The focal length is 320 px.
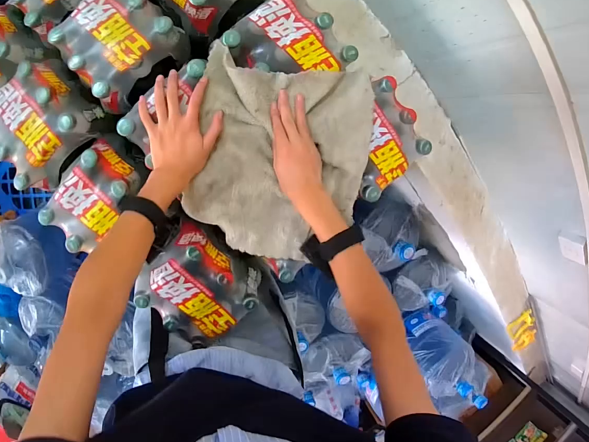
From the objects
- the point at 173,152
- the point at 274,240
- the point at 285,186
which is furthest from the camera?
the point at 274,240

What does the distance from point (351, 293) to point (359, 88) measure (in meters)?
0.308

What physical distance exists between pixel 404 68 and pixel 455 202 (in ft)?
1.294

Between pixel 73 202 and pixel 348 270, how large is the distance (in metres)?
0.423

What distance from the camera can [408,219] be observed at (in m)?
1.065

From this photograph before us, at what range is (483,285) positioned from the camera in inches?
40.40

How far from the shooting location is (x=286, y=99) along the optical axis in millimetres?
442

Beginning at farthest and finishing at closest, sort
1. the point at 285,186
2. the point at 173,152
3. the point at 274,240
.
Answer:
the point at 274,240 → the point at 285,186 → the point at 173,152

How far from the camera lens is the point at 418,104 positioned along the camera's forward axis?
0.717 meters

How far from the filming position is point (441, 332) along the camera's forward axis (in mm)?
1179

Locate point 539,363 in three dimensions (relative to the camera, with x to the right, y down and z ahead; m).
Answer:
(1.301, 0.791, 1.201)

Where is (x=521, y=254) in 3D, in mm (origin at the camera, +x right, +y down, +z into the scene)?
(802, 138, 922)

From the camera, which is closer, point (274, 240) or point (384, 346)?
point (384, 346)

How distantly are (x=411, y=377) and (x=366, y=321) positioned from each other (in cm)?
10.3

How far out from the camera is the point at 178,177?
0.398m

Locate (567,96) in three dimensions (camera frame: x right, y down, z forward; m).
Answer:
(0.450, -0.184, 0.346)

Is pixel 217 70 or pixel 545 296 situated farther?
pixel 545 296

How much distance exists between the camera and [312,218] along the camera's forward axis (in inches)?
17.26

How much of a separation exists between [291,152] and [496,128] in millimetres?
485

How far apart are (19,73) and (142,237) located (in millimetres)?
363

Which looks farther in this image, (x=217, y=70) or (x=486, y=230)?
(x=486, y=230)

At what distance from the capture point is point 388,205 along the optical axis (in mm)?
1069

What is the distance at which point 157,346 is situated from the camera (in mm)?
450
